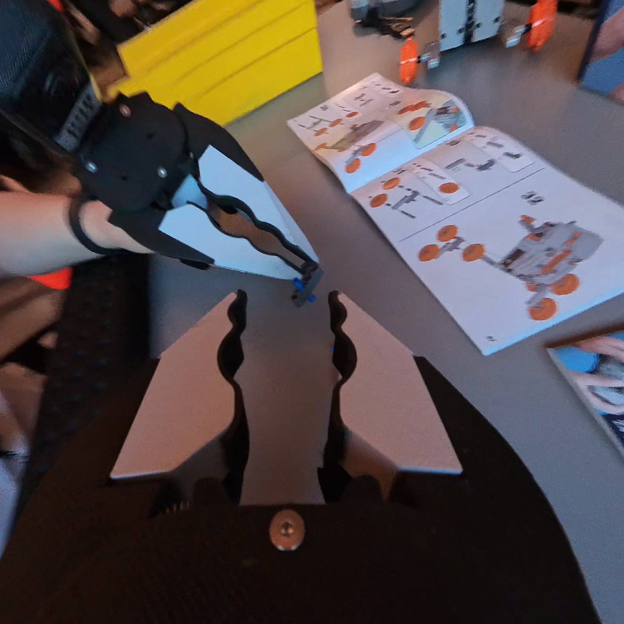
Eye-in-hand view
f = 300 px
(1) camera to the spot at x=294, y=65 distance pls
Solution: About 42.6 cm
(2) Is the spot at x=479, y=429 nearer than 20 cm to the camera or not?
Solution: Yes
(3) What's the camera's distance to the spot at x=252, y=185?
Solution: About 19.7 cm
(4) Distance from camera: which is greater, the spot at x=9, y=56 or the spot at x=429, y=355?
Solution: The spot at x=429, y=355
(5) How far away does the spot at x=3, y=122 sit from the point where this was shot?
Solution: About 236.6 cm
